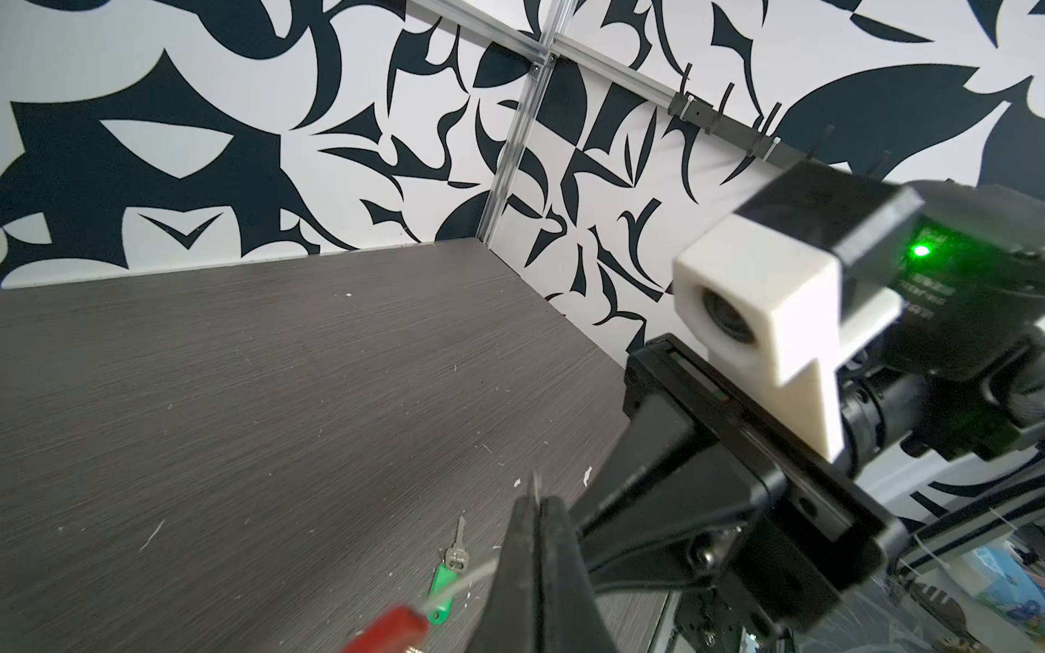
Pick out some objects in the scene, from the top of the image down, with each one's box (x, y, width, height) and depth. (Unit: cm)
1. silver key: [444, 516, 25, 58]; 37.4 cm
2. green key tag: [427, 564, 31, 61]; 35.8 cm

